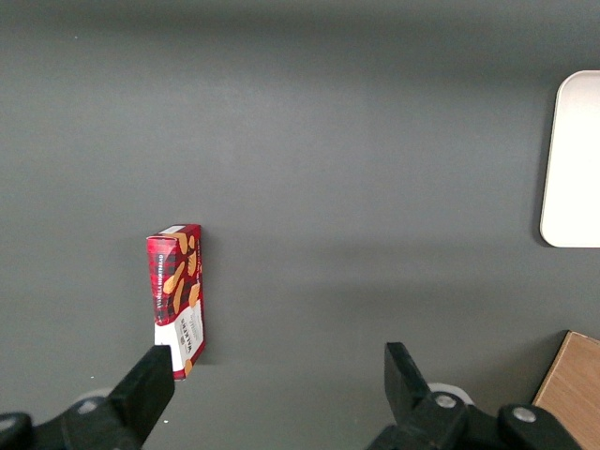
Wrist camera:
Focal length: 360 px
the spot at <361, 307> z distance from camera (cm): 57
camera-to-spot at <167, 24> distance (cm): 50
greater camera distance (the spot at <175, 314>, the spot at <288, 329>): spot at <288, 329>
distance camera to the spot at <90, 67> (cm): 51
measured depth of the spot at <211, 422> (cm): 59
